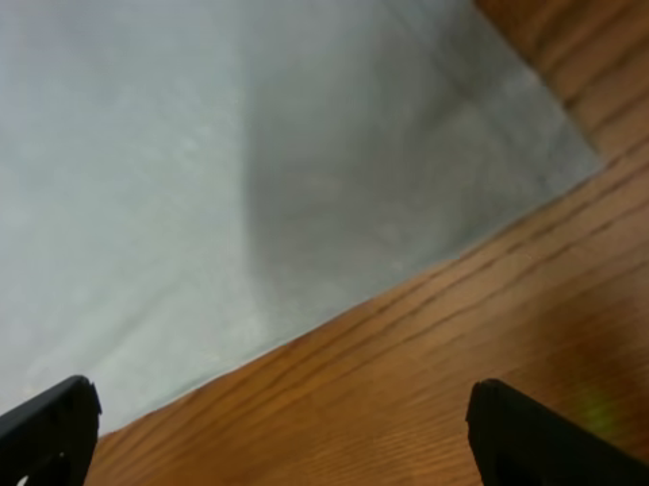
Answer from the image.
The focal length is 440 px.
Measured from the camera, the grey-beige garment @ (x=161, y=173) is 0.163 metres away.
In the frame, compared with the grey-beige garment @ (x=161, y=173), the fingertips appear lower.
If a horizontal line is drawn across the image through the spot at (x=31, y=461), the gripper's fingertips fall above it.
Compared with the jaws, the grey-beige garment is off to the left.
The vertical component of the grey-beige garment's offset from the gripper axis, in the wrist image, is 0.026 metres up.
